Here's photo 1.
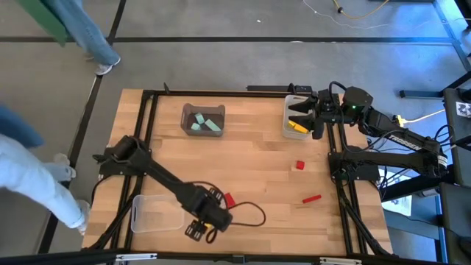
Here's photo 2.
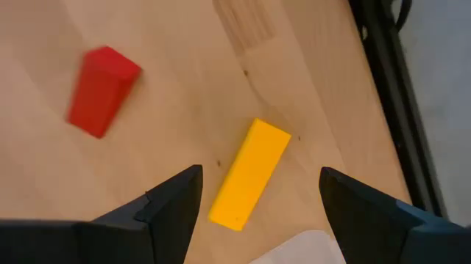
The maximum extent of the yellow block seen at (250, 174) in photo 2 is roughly 9.4 cm.
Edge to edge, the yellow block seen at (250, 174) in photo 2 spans 3.4 cm.
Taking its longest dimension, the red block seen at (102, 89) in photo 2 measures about 6.5 cm.
